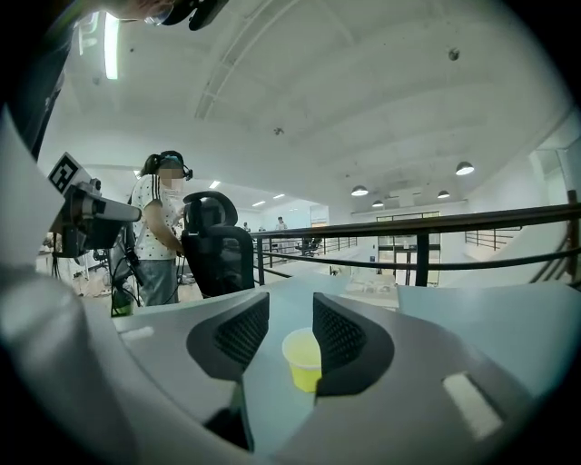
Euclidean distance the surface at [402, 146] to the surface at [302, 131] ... 3.12 m
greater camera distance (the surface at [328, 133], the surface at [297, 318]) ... the surface at [328, 133]
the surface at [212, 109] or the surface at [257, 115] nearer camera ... the surface at [212, 109]
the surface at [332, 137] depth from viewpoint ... 3.32 m
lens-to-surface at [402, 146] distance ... 3.16 m
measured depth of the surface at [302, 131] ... 3.10 m
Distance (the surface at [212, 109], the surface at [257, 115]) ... 0.95 m
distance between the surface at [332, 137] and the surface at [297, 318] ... 4.21 m
